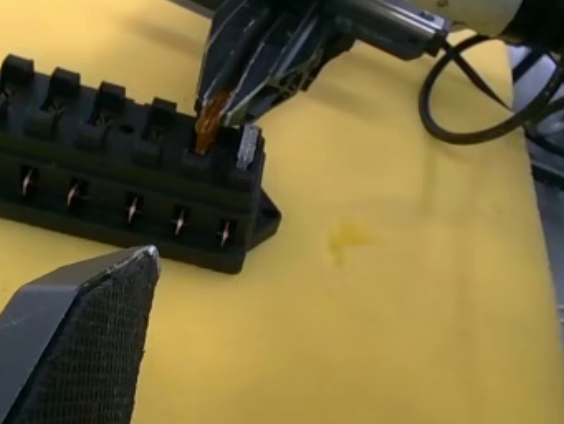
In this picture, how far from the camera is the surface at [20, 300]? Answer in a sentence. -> Measured from the camera, the surface at [20, 300] is 77 mm away.
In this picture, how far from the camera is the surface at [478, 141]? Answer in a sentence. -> Measured from the camera, the surface at [478, 141] is 322 mm away.
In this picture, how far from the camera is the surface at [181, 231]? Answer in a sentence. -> Measured from the camera, the surface at [181, 231] is 214 mm away.
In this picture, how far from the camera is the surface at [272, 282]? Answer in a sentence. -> Measured from the camera, the surface at [272, 282] is 221 mm away.
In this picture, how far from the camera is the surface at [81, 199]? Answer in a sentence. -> Measured from the camera, the surface at [81, 199] is 211 mm away.
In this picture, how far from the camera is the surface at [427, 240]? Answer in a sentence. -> Measured from the camera, the surface at [427, 240] is 260 mm away.
